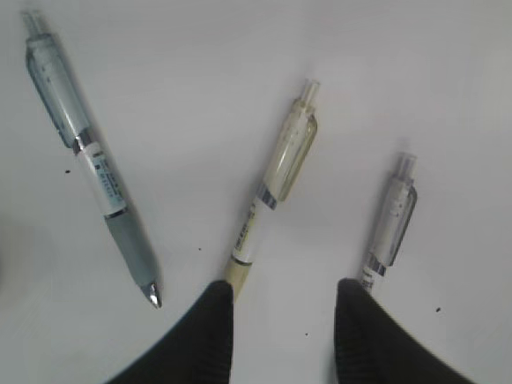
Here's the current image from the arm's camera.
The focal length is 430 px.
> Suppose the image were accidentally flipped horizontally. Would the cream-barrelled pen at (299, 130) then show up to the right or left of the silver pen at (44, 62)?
Left.
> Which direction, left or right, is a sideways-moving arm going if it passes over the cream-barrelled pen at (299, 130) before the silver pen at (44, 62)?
Left.
